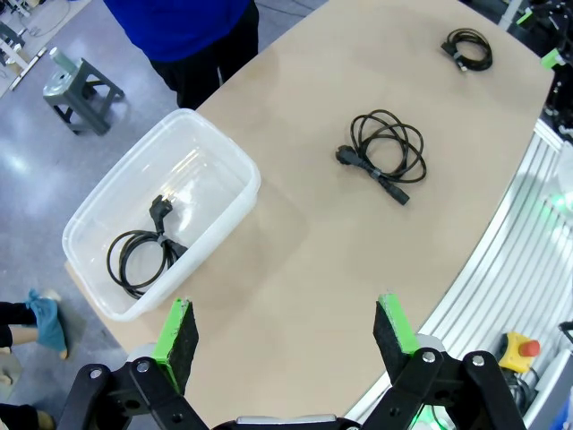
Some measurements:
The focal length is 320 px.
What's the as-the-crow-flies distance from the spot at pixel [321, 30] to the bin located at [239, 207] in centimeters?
49.8cm
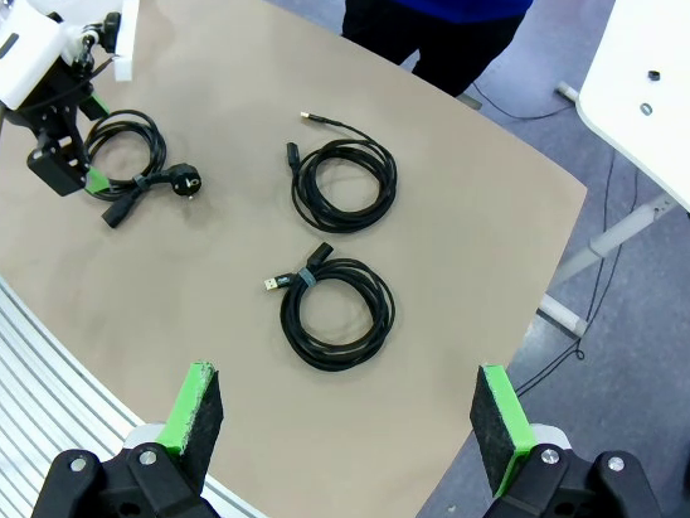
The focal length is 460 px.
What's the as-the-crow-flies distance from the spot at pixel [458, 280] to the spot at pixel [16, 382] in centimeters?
69.3cm
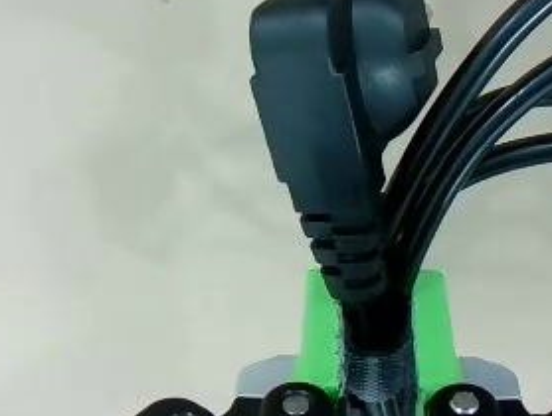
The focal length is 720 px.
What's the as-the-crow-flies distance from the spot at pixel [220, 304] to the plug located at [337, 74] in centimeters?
17.4cm
